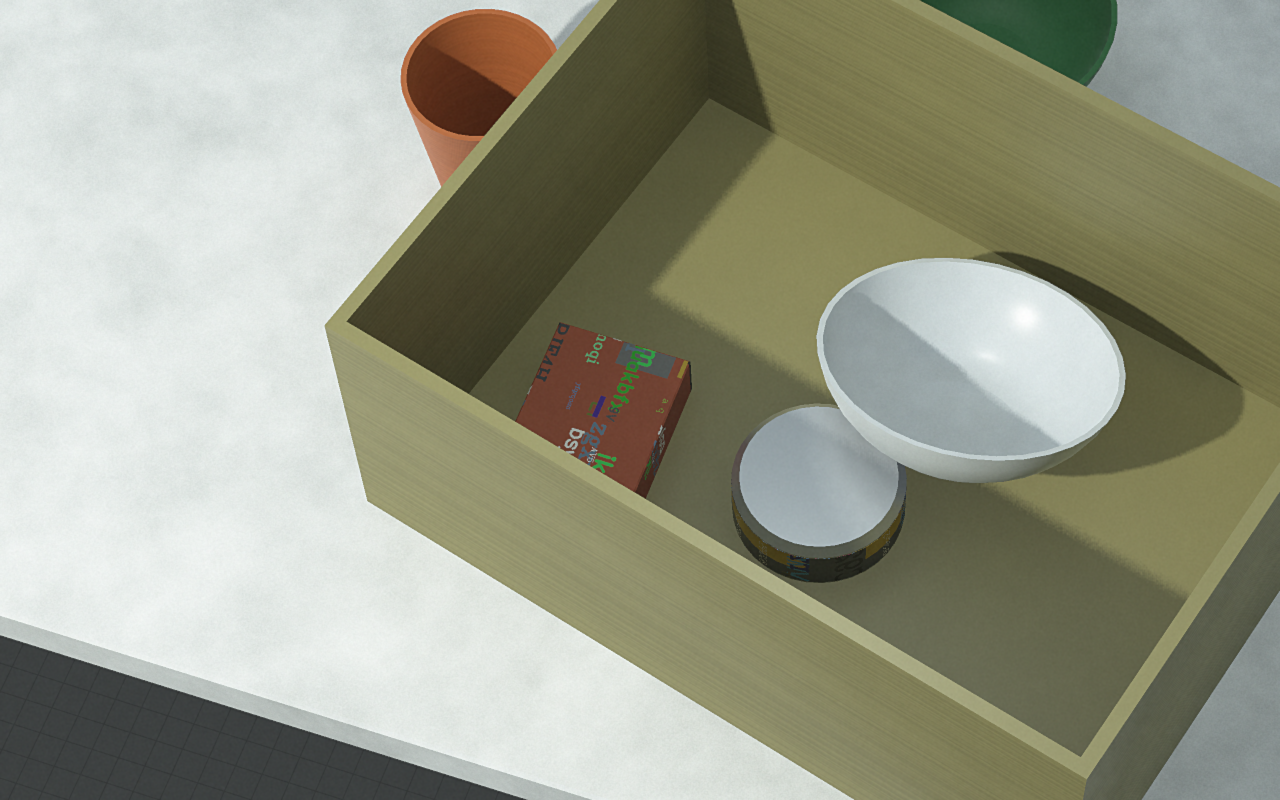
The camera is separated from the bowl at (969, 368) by 1.64 meters.
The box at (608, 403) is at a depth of 1.62 meters.
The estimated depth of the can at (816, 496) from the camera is 1.58 meters.
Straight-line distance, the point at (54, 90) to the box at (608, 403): 0.37 meters.
